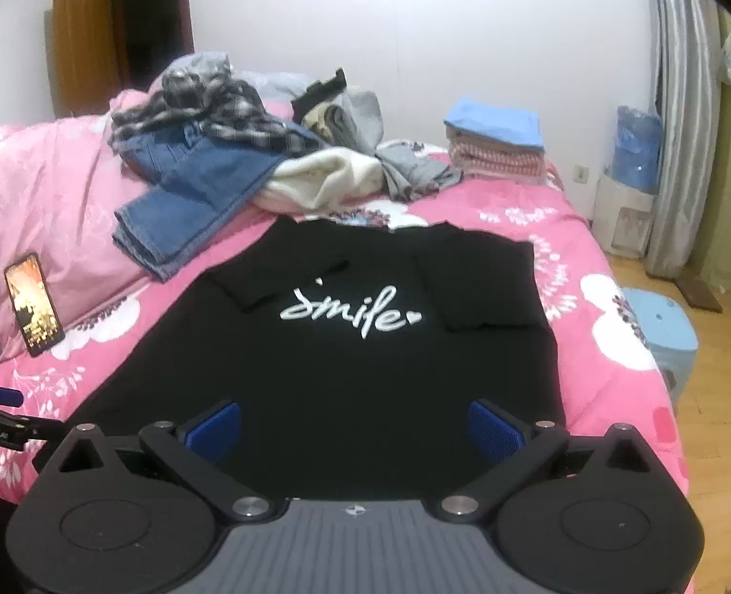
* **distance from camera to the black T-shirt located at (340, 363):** 0.343 meters
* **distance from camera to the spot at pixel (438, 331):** 0.371 meters
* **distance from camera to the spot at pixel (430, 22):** 1.326 meters
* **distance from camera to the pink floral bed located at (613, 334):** 0.342 meters
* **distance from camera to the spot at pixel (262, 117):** 0.618 meters
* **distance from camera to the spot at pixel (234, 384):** 0.326 meters
